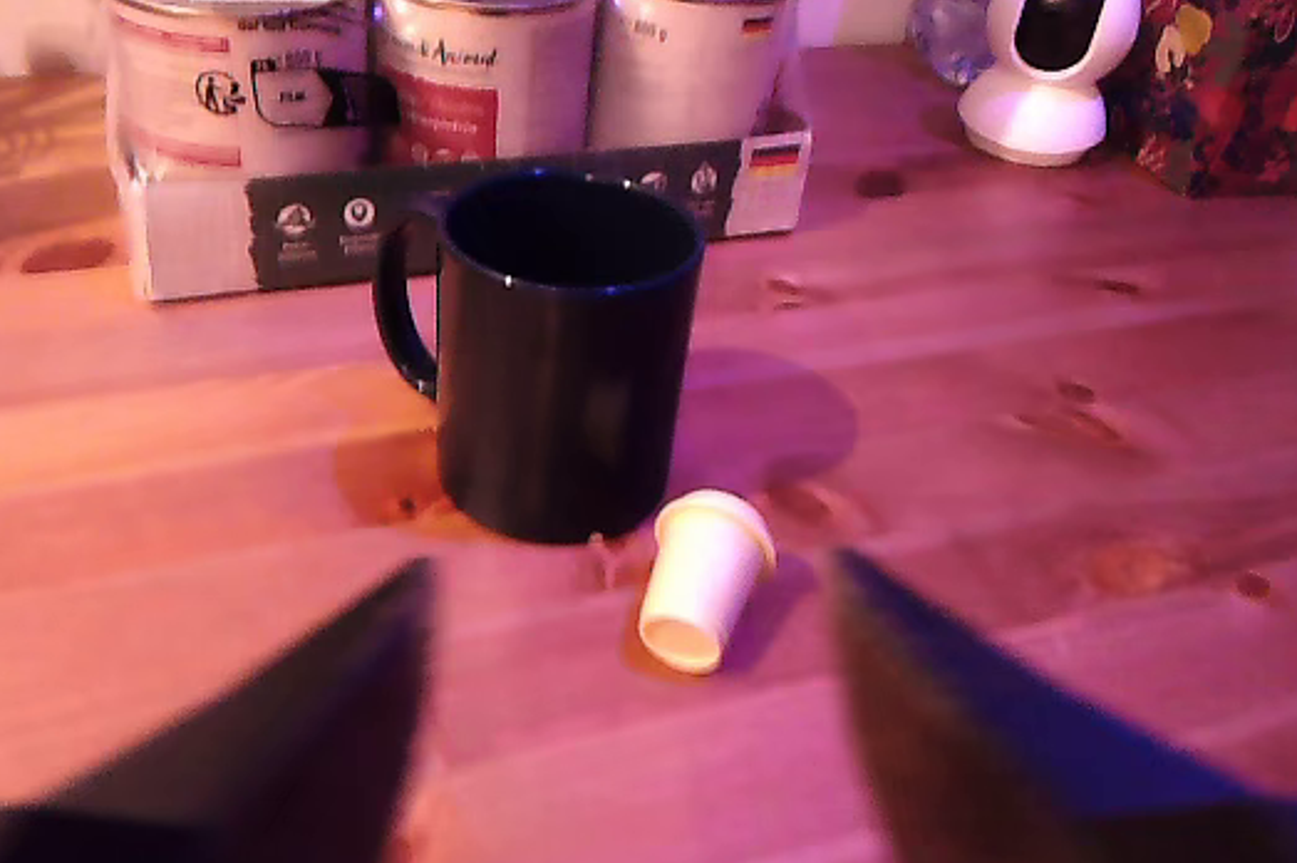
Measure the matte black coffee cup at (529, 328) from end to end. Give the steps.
Real span ≈ 11.8 cm
Opposite edges: (497, 530), (554, 172)
Apparent span = √((554 − 497)² + (530 − 172)²) = 363 px
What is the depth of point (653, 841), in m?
0.276
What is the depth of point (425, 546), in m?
0.354
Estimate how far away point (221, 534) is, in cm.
35.1
